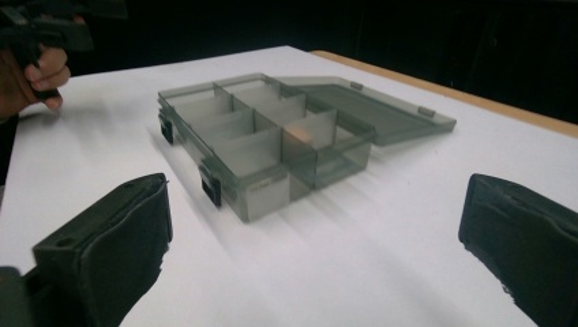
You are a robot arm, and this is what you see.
The spot at pixel 570,179 lies at roughly 10 inches from the camera.
The vector from the spot at pixel 145,78 to the spot at pixel 352,305 has a length of 19 inches.
The distance of the spot at pixel 387,111 from the spot at pixel 29,149 is about 16 inches.
Of the spot at pixel 387,111 and the spot at pixel 145,78, the more distant from the viewpoint is the spot at pixel 145,78.
The spot at pixel 352,305 is at a depth of 6 inches.
The vector from the spot at pixel 218,104 to the spot at pixel 570,179 has a length of 13 inches.
From where the picture was taken, the spot at pixel 218,104 is about 12 inches away.
